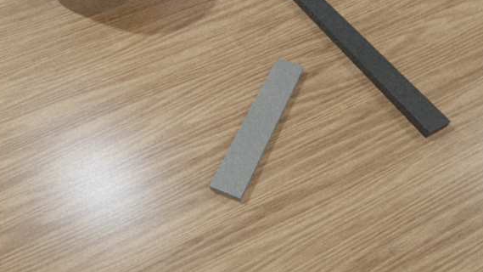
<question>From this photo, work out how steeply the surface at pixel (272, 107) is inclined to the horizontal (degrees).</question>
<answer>0 deg</answer>
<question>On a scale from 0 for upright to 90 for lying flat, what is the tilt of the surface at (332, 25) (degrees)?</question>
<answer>89 deg</answer>
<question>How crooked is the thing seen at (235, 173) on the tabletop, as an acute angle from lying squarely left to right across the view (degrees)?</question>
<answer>66 deg</answer>
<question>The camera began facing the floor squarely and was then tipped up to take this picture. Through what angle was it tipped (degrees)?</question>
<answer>33 deg</answer>
